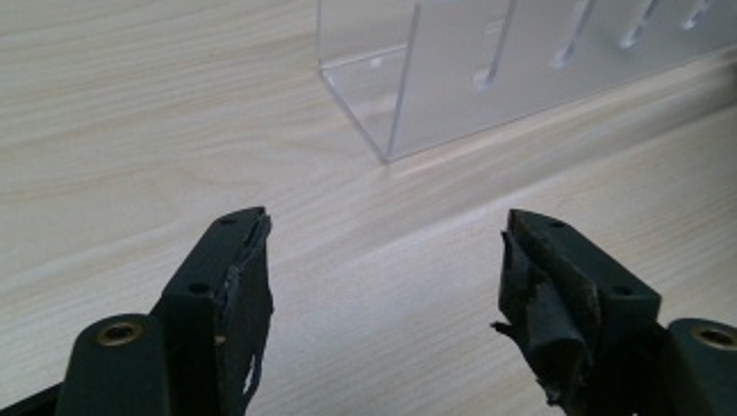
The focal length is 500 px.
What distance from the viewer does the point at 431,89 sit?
0.567 ft

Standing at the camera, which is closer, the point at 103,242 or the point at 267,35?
the point at 103,242

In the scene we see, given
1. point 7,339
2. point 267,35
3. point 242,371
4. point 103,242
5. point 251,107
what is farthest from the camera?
point 267,35

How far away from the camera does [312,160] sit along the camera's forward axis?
19.5 centimetres

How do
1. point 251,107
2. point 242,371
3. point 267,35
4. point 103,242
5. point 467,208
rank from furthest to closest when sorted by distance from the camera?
point 267,35
point 251,107
point 467,208
point 103,242
point 242,371

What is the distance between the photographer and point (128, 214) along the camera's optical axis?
0.556ft

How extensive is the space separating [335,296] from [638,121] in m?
0.167

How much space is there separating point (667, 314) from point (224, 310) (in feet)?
0.513

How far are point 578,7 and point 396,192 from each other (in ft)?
0.300

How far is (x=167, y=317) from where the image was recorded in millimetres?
70

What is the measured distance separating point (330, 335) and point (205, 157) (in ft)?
0.287

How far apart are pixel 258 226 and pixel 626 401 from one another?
69 millimetres

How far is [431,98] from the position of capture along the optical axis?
17.7 centimetres

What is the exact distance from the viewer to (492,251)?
0.177 meters

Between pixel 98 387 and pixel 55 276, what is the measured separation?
0.389 ft

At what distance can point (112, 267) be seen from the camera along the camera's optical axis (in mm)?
156

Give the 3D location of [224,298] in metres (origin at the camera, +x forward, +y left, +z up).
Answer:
(0.072, 0.021, -0.013)

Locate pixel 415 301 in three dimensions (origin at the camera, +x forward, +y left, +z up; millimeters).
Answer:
(161, -15, -30)

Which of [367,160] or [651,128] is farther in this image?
[651,128]

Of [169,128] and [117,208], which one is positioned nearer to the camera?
[117,208]

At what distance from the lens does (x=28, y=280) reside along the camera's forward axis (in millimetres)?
150

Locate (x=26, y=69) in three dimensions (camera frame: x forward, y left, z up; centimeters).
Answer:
(21.2, 15.1, 6.1)

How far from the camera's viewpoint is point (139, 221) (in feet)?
0.552
